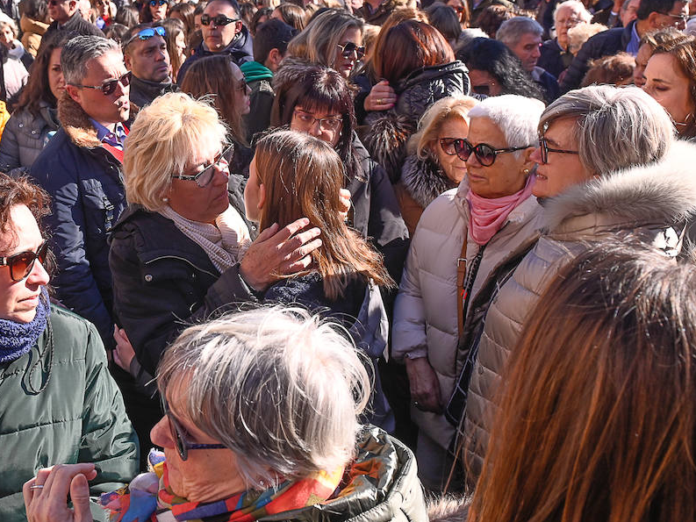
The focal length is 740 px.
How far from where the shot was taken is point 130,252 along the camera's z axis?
7.82 feet

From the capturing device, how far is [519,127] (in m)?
2.66

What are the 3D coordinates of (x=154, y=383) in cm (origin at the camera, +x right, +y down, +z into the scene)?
(-67, 43, 255)

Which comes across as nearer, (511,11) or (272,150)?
(272,150)

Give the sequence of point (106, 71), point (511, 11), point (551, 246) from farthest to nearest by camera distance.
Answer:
point (511, 11) → point (106, 71) → point (551, 246)

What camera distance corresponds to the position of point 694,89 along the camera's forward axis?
3.26 metres

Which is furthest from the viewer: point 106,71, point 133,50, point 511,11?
point 511,11

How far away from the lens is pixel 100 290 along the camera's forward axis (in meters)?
3.04

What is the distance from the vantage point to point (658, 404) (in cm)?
108

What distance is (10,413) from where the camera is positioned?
1849 millimetres

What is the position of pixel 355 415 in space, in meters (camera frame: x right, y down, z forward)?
(0.01, 0.29, 1.45)

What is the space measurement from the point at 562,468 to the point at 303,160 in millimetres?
1352

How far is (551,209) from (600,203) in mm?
138

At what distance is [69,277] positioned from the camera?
2.88 m

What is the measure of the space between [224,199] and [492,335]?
99 cm

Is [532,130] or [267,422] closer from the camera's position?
[267,422]

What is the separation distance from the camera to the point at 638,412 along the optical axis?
1.08m

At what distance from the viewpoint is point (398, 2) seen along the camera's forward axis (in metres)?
7.65

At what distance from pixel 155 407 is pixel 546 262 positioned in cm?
152

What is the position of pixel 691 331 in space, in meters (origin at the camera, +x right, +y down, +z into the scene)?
(0.46, 0.09, 1.10)

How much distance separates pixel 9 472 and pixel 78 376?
29 centimetres

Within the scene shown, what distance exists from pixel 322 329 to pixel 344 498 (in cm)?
34

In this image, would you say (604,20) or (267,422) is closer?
(267,422)
